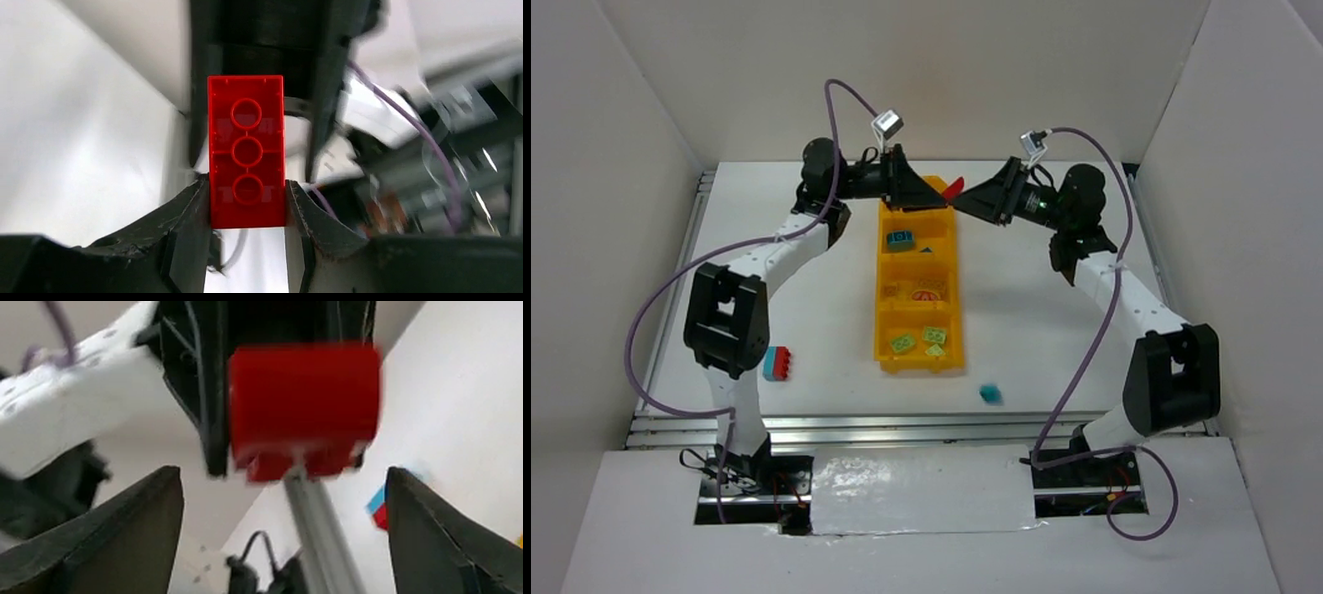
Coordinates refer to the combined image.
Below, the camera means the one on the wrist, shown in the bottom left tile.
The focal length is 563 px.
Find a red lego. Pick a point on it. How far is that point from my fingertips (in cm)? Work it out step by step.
Where the fingertips would meet: pixel (282, 479), depth ~ 14.9 cm
Red lego: pixel (303, 408), depth ~ 11.3 cm
Ahead = object depth - fingertip depth = 11.3 - 14.9 = -3.6 cm
Right of the fingertips ~ 0.6 cm
Down from the fingertips ~ -1.9 cm
Straight-line distance = sqrt(ahead**2 + right**2 + down**2) = sqrt((-3.6)**2 + 0.6**2 + (-1.9)**2) = 4.1 cm
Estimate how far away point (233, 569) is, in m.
0.638
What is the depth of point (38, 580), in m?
0.074
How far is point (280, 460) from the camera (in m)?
0.126
